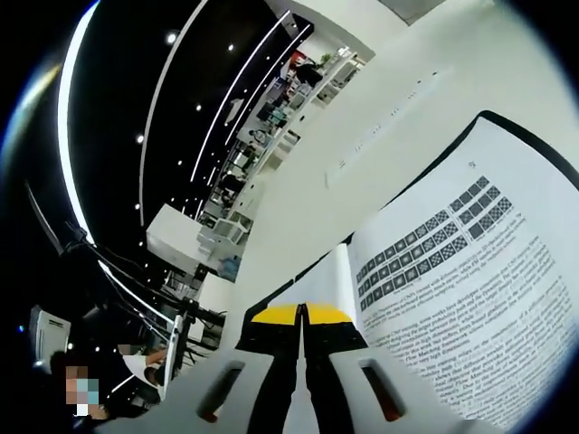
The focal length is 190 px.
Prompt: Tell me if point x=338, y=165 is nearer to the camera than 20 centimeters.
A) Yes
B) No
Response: B

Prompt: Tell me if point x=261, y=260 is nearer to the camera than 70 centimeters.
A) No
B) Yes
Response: B

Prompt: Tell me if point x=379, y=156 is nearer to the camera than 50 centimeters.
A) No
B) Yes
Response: B

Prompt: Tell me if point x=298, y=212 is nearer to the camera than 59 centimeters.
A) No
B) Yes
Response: B

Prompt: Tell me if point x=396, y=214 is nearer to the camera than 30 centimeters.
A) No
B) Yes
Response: B

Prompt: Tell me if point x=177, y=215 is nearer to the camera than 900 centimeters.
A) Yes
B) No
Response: A

